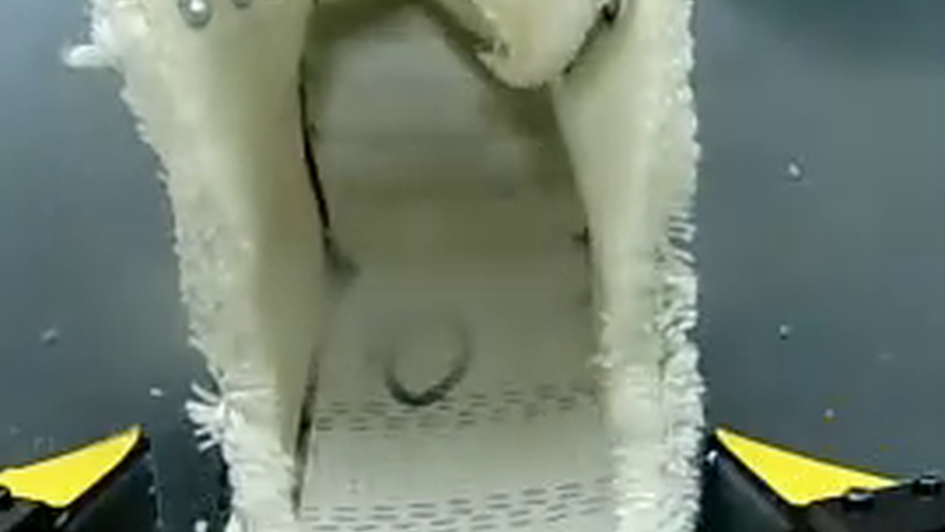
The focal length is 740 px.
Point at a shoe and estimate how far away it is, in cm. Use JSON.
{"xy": [432, 169], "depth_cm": 20.8}
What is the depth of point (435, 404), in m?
0.149
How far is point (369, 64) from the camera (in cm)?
25.1
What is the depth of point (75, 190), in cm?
21.0
